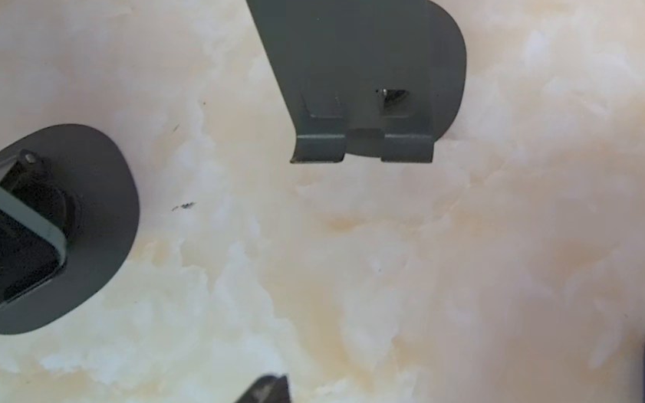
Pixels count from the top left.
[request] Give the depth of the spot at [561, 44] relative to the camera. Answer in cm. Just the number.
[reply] 22.9
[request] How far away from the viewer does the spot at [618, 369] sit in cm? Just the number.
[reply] 19.8
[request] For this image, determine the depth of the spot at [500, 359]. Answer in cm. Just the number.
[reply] 21.2
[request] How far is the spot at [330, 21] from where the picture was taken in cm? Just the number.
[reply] 16.3
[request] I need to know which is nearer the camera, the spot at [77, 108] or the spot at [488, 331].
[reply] spot at [488, 331]
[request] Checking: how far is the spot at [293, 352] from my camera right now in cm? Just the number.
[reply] 23.8
